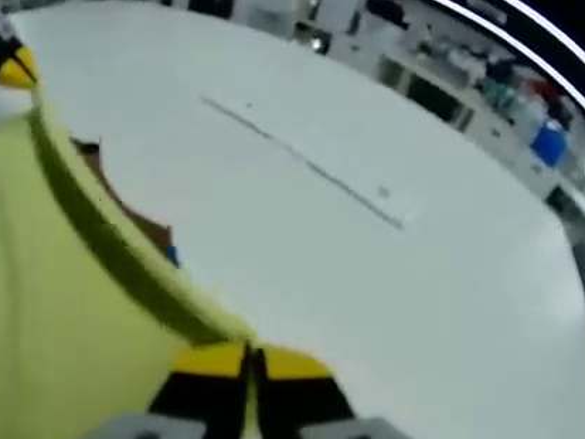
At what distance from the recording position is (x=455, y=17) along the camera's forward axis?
14.414 ft

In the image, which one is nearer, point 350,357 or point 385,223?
point 350,357

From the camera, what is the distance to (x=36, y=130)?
0.662 ft

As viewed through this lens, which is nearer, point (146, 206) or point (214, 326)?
point (214, 326)

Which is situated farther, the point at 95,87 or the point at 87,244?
the point at 95,87

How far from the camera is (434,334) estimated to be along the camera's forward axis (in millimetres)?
203

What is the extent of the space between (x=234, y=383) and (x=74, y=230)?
0.147 meters

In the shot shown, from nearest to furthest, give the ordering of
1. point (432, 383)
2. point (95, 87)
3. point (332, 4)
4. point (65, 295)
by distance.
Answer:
point (65, 295)
point (432, 383)
point (95, 87)
point (332, 4)

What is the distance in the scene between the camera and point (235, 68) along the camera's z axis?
0.497 m

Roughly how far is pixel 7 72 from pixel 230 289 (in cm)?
30.4

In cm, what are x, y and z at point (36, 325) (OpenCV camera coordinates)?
(-12.6, 5.7, 10.2)

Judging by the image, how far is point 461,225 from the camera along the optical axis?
1.113 feet

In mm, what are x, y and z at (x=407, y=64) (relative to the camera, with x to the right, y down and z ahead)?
(928, -1166, 1962)

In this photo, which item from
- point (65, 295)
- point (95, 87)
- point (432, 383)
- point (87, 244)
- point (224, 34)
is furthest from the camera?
point (224, 34)

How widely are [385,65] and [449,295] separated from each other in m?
2.292

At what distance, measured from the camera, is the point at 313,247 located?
22.9 centimetres

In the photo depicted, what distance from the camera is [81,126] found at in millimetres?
241

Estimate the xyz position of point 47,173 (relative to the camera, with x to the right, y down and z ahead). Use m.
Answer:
(-0.191, -0.035, 0.174)

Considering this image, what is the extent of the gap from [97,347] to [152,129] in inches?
9.19

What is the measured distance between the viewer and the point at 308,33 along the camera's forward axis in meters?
2.762

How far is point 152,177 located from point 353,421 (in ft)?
0.735

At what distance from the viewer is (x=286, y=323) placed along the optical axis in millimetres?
174

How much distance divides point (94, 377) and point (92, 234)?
94mm
